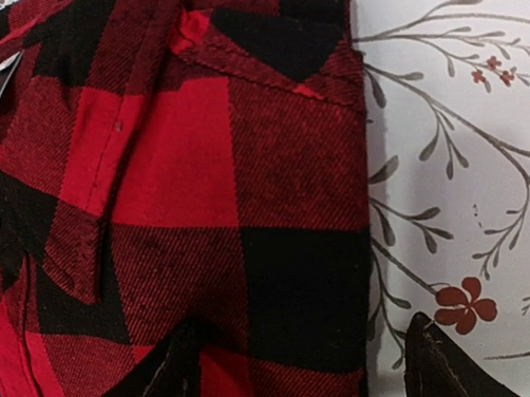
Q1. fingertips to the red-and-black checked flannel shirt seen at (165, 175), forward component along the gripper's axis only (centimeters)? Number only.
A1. 1.3

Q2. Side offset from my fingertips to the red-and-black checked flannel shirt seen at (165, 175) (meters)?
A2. 0.034 left

